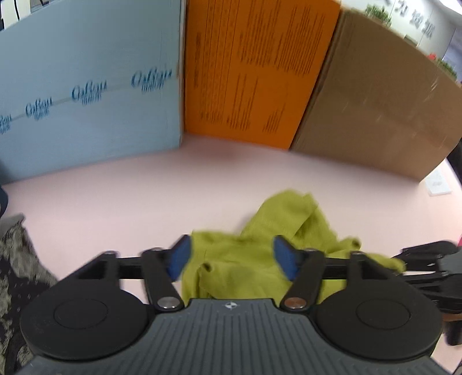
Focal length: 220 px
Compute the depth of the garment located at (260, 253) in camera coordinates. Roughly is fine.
Roughly 24 centimetres.
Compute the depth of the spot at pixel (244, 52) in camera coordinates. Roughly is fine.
Roughly 25 centimetres.
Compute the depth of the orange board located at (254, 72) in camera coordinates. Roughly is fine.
Roughly 28 centimetres.
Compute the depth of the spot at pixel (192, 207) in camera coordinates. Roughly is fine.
Roughly 32 centimetres.
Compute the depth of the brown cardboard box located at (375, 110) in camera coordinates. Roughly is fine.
Roughly 29 centimetres.
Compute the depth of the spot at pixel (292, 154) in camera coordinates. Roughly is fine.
Roughly 40 centimetres.
